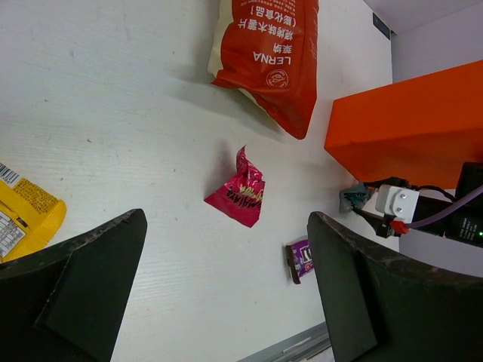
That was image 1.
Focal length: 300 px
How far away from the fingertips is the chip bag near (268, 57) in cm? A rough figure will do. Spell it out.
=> Twenty-six centimetres.
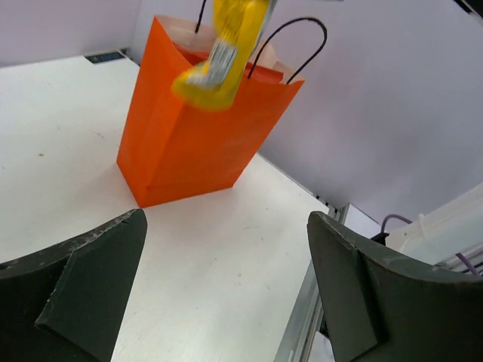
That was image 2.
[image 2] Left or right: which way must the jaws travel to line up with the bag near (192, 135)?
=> Left.
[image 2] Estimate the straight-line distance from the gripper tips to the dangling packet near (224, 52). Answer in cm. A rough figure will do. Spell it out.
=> Thirteen centimetres.
